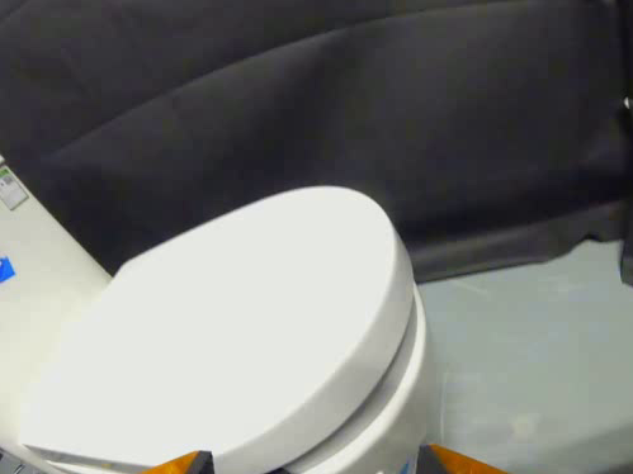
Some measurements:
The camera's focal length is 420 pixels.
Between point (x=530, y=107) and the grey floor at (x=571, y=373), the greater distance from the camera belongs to point (x=530, y=107).
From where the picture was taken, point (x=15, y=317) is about 41.6 cm away.
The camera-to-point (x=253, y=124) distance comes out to 66.8 cm.
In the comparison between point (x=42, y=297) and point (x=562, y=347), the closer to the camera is point (x=42, y=297).
